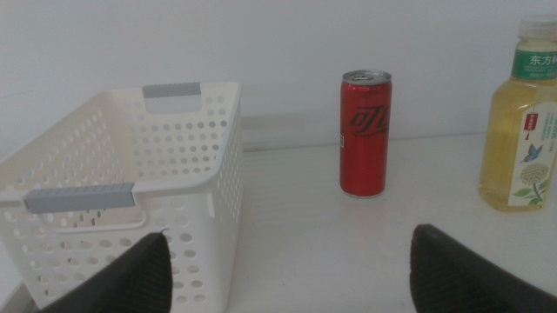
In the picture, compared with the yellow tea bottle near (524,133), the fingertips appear lower.
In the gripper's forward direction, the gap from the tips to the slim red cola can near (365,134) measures 31 centimeters.
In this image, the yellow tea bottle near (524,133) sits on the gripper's right.
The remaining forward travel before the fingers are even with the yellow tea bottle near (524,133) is 27 centimeters.
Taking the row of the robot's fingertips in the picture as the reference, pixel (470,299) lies below it.
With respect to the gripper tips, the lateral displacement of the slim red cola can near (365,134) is 9 centimeters to the right.
